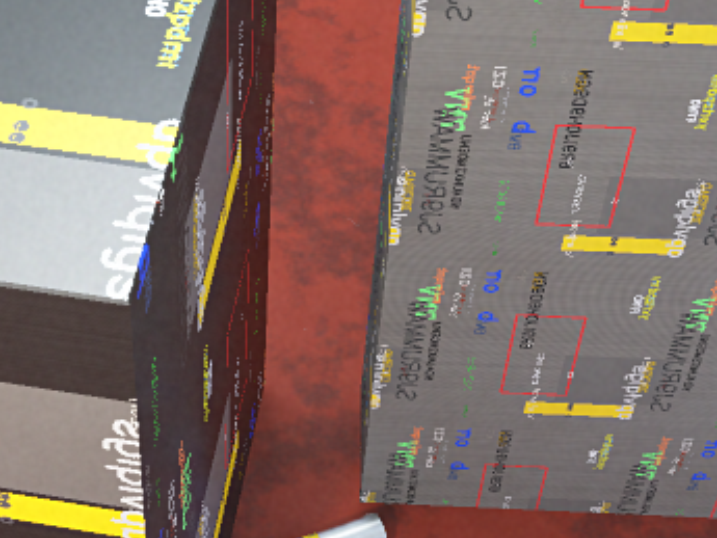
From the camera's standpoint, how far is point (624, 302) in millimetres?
591

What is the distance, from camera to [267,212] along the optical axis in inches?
24.80

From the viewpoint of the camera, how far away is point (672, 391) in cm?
63.0

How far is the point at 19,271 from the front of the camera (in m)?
0.370

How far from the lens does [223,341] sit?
550mm

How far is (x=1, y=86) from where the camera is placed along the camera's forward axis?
40.6 cm

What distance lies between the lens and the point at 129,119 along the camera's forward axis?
401 millimetres

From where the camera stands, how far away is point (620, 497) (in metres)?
0.685
